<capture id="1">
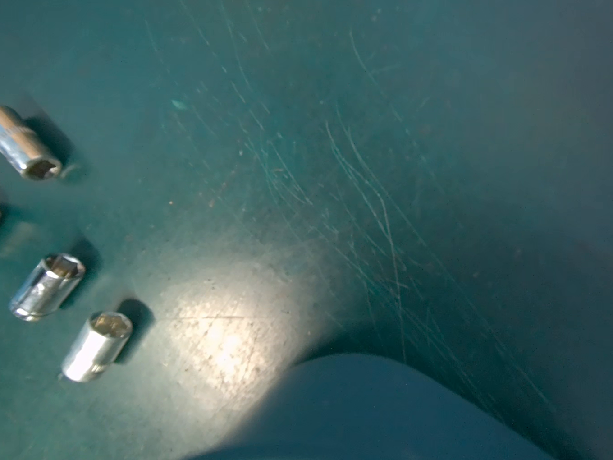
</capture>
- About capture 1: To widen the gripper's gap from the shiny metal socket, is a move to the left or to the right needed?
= right
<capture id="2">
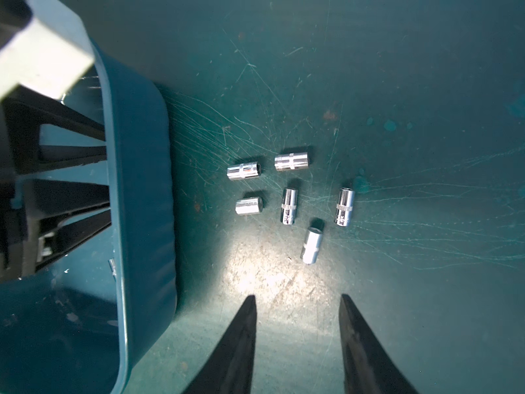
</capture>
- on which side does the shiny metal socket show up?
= right
